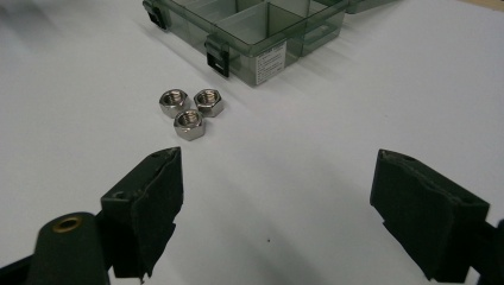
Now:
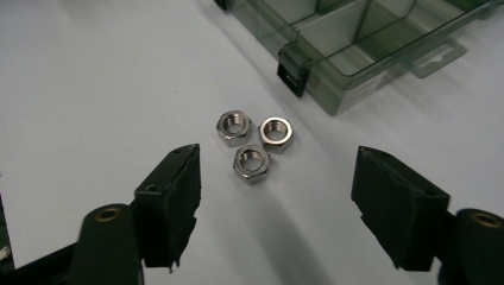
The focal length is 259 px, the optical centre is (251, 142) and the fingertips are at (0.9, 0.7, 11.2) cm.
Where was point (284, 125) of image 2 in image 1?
[213, 93]
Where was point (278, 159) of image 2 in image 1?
[212, 121]
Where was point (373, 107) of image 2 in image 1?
[286, 78]
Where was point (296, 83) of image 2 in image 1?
[222, 66]
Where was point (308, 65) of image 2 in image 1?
[226, 48]
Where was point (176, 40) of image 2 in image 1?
[124, 54]
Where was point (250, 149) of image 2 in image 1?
[187, 112]
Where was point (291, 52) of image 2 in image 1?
[213, 41]
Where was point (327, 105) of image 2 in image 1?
[248, 78]
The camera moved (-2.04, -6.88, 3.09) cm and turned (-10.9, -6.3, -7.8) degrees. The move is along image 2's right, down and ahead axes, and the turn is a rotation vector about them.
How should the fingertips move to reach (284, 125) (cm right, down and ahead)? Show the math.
Same point in image 1: (213, 93)
Lens distortion: small
Corrected for the turn = (213, 93) rotated by (10.9, 6.3, 7.8) degrees = (251, 37)
Shift in y = 37 − 125 = -88 px
Pixels from centre = 37 − 142 = -105 px
Depth = (focal length × move down − pixels from centre × move ahead) / shift = (259 × (-6.88) − (-105) × 3.09) / (-88) = (-1781.92 − (-324.45)) / (-88) = -1457.47 / (-88) = 16.6 cm
Right of the camera = (x − centre x) × depth / focal length = (284 − 251) × 16.6 / 259 = 2.1 cm
Down from the camera = (y − centre y) × depth / focal length = (125 − 142) × 16.6 / 259 = -1.1 cm
From the fingertips = (right, down, depth) − fingertips = (2.1, -1.1, 16.6) − (0.9, 0.7, 11.2) = (1.2, -1.8, 5.4) cm
If I closed now, would that point be between the fingertips? no
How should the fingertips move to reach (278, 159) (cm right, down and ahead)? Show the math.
Same point in image 1: (212, 121)
Lens distortion: small
Corrected for the turn = (212, 121) rotated by (10.9, 6.3, 7.8) degrees = (247, 67)
Shift in y = 67 − 159 = -92 px
Pixels from centre = 67 − 142 = -75 px
Depth = (focal length × move down − pixels from centre × move ahead) / shift = (259 × (-6.88) − (-75) × 3.09) / (-92) = (-1781.92 − (-231.75)) / (-92) = -1550.17 / (-92) = 16.8 cm
Right of the camera = (x − centre x) × depth / focal length = (278 − 251) × 16.8 / 259 = 1.8 cm
Down from the camera = (y − centre y) × depth / focal length = (159 − 142) × 16.8 / 259 = 1.1 cm
From the fingertips = (right, down, depth) − fingertips = (1.8, 1.1, 16.8) − (0.9, 0.7, 11.2) = (0.9, 0.4, 5.6) cm
If I closed now, would that point be between the fingertips? no
